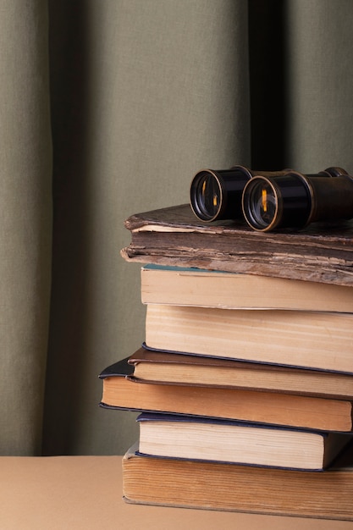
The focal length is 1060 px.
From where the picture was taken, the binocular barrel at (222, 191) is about 32.3 inches away.
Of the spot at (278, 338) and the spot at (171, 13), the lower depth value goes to the spot at (278, 338).
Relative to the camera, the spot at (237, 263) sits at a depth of 32.1 inches.
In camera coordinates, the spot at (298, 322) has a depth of 32.4 inches.
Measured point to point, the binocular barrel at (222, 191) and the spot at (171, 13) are 10.8 inches apart.
